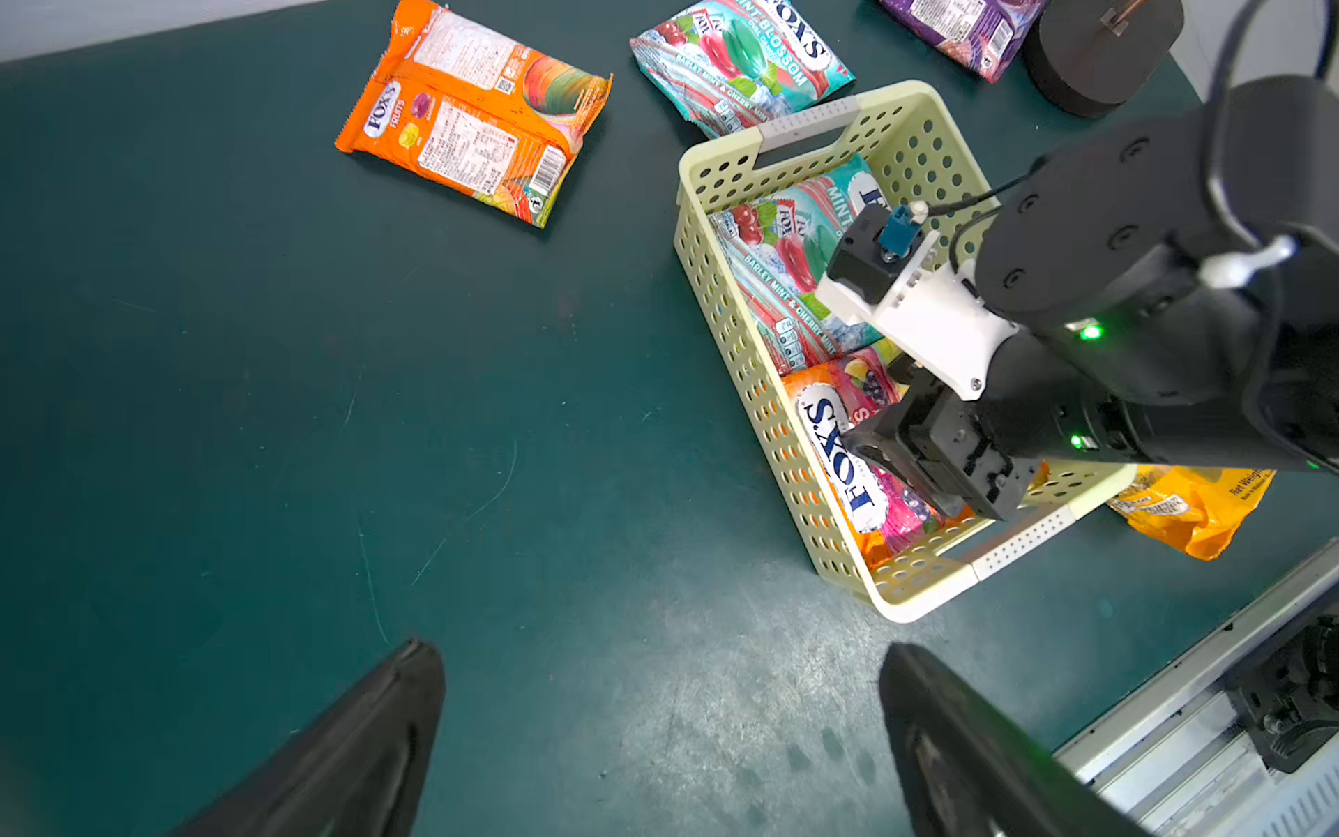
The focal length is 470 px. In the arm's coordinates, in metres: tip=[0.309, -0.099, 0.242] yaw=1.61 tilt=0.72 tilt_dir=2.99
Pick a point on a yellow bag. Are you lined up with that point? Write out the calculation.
Yellow bag: pixel (1188, 507)
Spot straight below the gripper: (609, 568)
Gap right in the picture ≈ 0.405 m
Gap up in the picture ≈ 0.035 m
Picture right, in the arm's axes = (cos(yaw), sin(yaw)) = (cos(1.61), sin(1.61)) = (-0.039, 0.999)
Picture up, in the arm's axes = (-sin(yaw), cos(yaw)) = (-0.999, -0.039)
Move = gap right * picture right + gap up * picture up = 0.405 * (-0.039, 0.999) + 0.035 * (-0.999, -0.039) = (-0.051, 0.403) m
Target = tip + move = (0.309, -0.099) + (-0.051, 0.403) = (0.258, 0.304) m
Distance to move = sqrt((-0.051)^2 + 0.403^2) = 0.406 m
Lined up (within 0.02 m)? 0.406 >= 0.02, so no
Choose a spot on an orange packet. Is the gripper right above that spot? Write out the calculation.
Orange packet: pixel (476, 111)
Spot straight below the gripper: (609, 568)
Gap right in the picture ≈ -0.104 m
Gap up in the picture ≈ 0.305 m
Picture right, in the arm's axes = (cos(yaw), sin(yaw)) = (cos(1.61), sin(1.61)) = (-0.039, 0.999)
Picture up, in the arm's axes = (-sin(yaw), cos(yaw)) = (-0.999, -0.039)
Move = gap right * picture right + gap up * picture up = -0.104 * (-0.039, 0.999) + 0.305 * (-0.999, -0.039) = (-0.301, -0.116) m
Target = tip + move = (0.309, -0.099) + (-0.301, -0.116) = (0.008, -0.215) m
Distance to move = sqrt((-0.301)^2 + (-0.116)^2) = 0.323 m
Lined up (within 0.02 m)? 0.323 >= 0.02, so no
